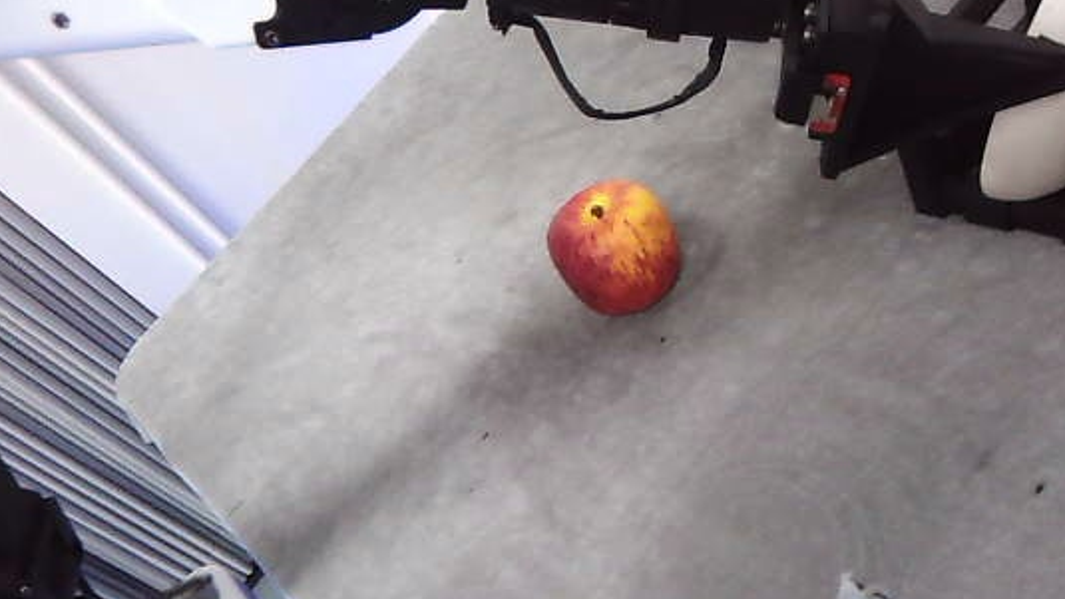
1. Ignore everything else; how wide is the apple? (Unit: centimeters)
6.7 cm
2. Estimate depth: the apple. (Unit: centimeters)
49.0 cm
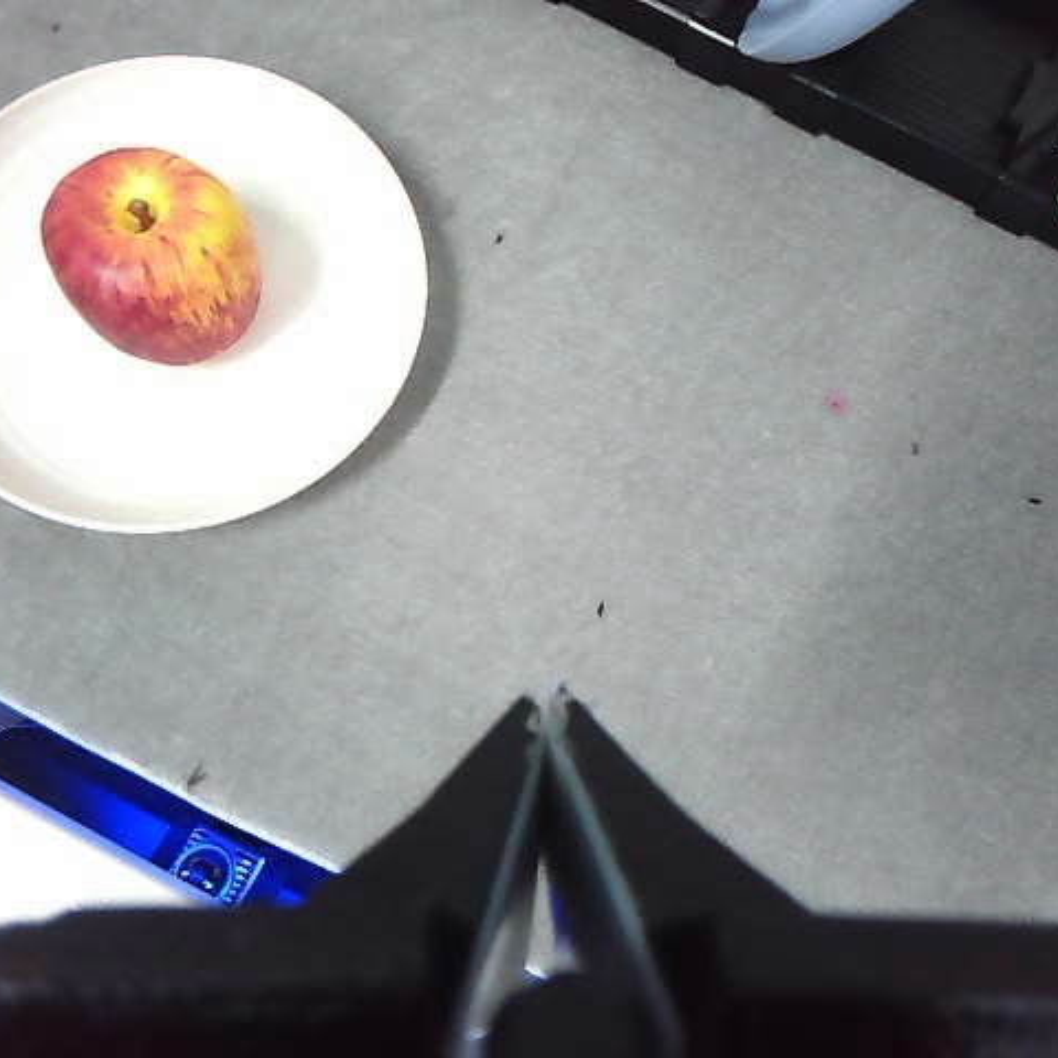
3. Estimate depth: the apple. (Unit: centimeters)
34.2 cm
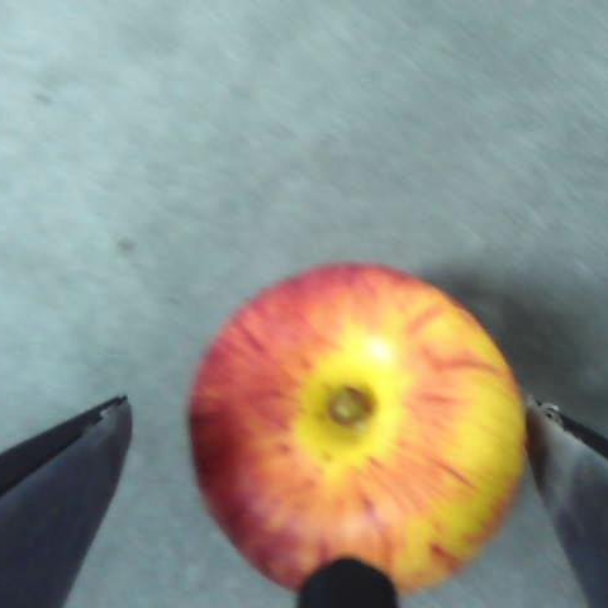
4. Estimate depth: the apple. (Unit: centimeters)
10.3 cm
